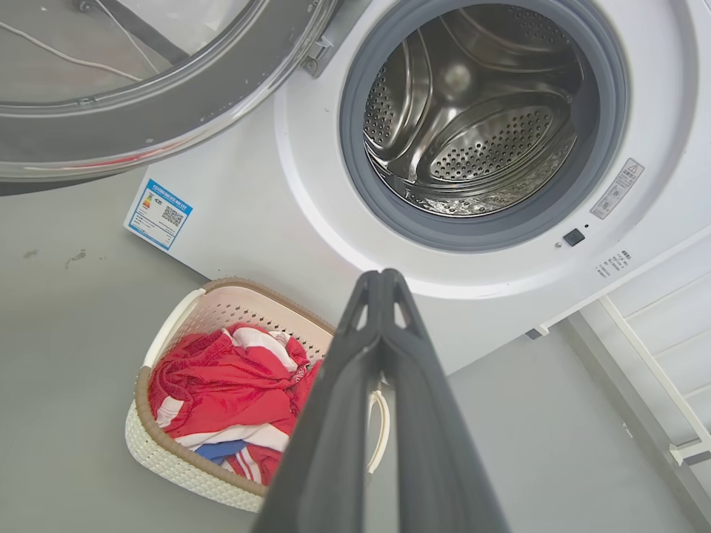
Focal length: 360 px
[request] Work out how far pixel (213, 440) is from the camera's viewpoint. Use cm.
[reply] 44.2 cm.
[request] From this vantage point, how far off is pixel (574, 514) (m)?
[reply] 0.893 m.
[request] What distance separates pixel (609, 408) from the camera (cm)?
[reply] 141.8 cm.
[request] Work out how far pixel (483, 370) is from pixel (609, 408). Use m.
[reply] 0.856 m.
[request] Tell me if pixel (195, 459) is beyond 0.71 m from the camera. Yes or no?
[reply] No.
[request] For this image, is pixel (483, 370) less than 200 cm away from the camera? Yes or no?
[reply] Yes.
